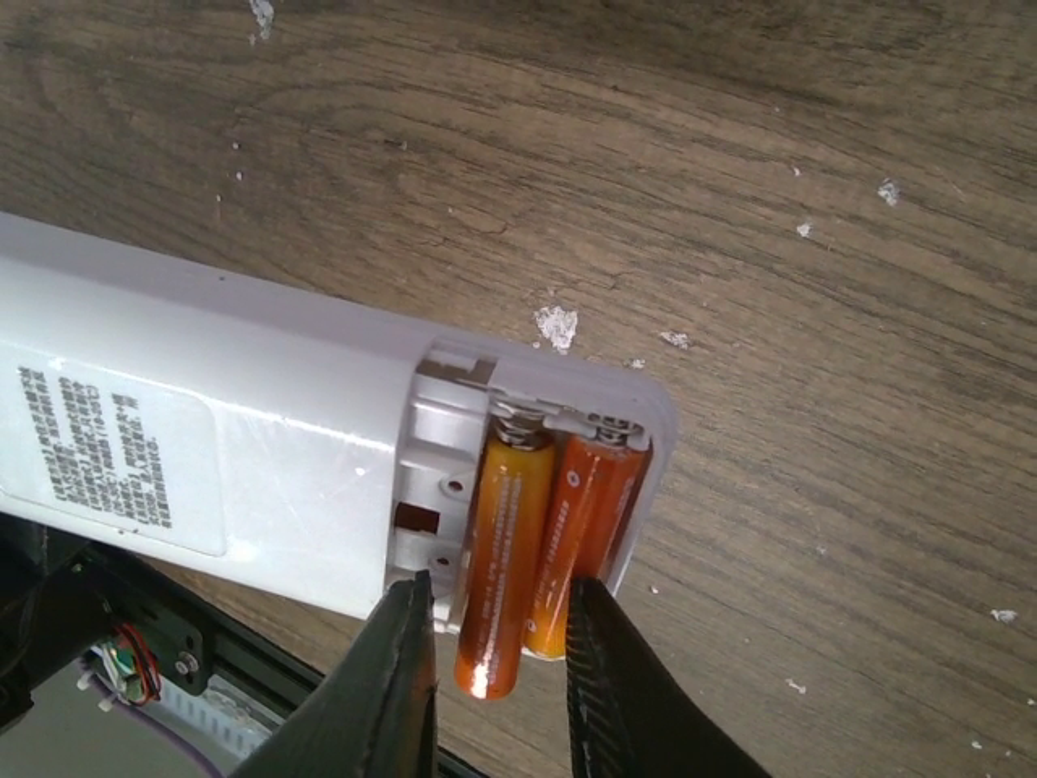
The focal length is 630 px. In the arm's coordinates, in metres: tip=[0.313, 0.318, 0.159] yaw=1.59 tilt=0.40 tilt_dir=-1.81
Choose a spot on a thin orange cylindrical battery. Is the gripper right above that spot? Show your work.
Thin orange cylindrical battery: at (516, 477)
Where the gripper would land: (525, 617)
Error right in the image ≈ -0.001 m
Error up in the image ≈ 0.024 m
Image right, in the arm's axes = (cos(yaw), sin(yaw)) = (cos(1.59), sin(1.59)) = (-0.019, 1.000)
Image up, in the arm's axes = (-sin(yaw), cos(yaw)) = (-1.000, -0.019)
Move = error right × image right + error up × image up = -0.001 × (-0.019, 1.000) + 0.024 × (-1.000, -0.019) = (-0.024, -0.001) m
Goal = tip + move = (0.313, 0.318) + (-0.024, -0.001) = (0.289, 0.317) m
Length of the move = √((-0.024)² + (-0.001)²) = 0.024 m
Lined up (within 0.02 m)? 0.024 ≥ 0.02, so no
